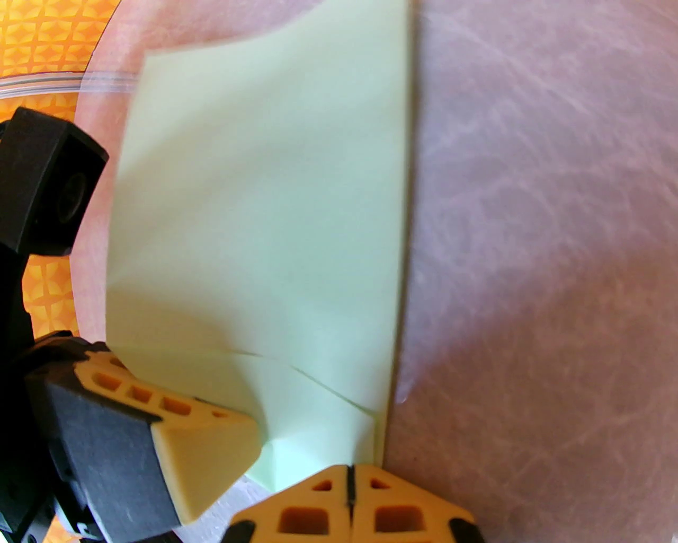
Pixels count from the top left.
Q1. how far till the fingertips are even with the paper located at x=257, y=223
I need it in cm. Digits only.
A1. 3.8

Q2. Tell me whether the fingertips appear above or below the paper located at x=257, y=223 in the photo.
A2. below

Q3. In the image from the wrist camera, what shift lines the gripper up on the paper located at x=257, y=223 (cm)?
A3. 2.7 left, 5.7 up

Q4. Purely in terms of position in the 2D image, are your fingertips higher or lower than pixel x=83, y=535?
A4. higher

